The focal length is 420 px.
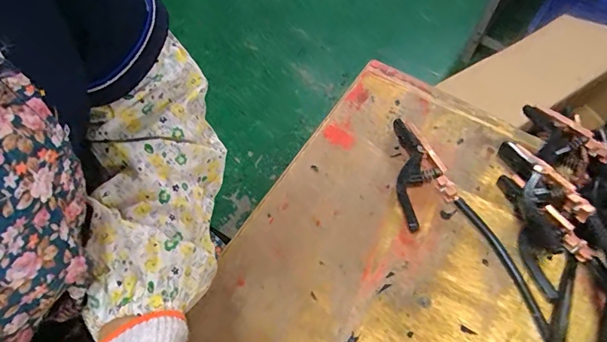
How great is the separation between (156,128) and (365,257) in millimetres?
210

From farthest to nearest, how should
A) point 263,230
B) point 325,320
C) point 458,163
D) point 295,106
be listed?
point 295,106 → point 458,163 → point 263,230 → point 325,320

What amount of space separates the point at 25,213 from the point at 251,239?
21.2 centimetres

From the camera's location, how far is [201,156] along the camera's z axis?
1.074 feet

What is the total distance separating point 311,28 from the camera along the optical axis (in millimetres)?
1624

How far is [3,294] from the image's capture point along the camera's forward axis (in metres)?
0.202

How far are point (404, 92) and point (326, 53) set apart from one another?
112.0 cm

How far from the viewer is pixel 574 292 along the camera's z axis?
0.373m

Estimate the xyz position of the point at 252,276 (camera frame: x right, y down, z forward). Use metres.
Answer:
(-0.044, 0.093, 0.371)

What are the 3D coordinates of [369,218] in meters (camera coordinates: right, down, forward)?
(0.062, 0.045, 0.402)

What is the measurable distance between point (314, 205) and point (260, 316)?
113 millimetres

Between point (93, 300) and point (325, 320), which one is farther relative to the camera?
point (325, 320)

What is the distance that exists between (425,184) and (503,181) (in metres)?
0.076

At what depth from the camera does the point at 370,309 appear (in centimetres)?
36.1

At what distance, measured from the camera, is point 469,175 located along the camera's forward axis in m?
0.437

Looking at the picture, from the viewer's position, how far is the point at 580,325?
35.6cm

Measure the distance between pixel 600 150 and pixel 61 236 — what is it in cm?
44.0

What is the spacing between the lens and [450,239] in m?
0.396

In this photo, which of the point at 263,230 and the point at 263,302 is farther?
the point at 263,230

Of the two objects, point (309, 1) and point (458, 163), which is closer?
point (458, 163)

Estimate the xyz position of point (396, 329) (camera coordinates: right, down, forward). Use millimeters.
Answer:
(78, 132, 353)

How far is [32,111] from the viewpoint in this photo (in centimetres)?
19.9

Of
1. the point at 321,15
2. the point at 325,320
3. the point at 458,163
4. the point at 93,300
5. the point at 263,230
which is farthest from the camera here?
the point at 321,15
